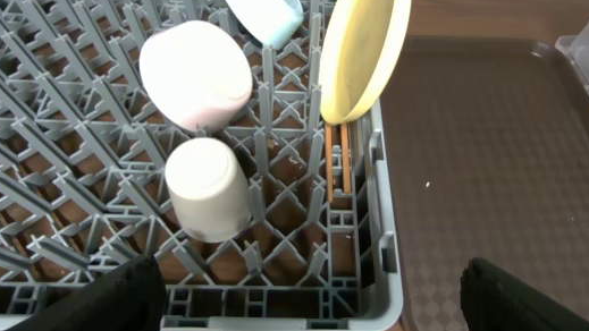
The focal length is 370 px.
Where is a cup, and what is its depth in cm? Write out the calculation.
Position in the image: (208, 184)
Endpoints: (171, 201), (245, 178)
Size in the image = √((245 − 171)² + (201 − 178)²) = 77 px
Physical size ≈ 6.2 cm
Depth = focal length × physical size ÷ size in the image = 370 × 6.2 ÷ 77 = 29.8 cm
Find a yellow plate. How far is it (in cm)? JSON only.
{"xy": [369, 19], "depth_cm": 40.2}
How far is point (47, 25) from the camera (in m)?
0.437
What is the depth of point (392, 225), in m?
0.291
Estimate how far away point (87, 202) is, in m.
0.340
